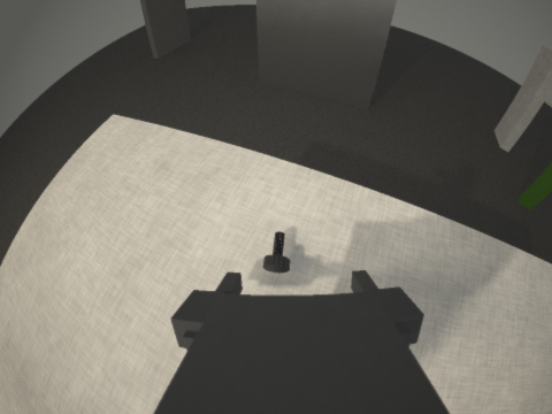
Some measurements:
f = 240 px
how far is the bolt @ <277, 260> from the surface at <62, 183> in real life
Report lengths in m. 0.313 m
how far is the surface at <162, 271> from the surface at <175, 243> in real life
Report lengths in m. 0.027 m
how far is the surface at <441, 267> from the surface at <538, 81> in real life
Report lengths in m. 1.754 m
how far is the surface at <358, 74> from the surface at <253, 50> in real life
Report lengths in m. 1.214 m
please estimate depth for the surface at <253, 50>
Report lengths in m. 1.875 m
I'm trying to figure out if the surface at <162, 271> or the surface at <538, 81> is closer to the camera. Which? the surface at <162, 271>
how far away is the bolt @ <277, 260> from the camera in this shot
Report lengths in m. 0.162 m
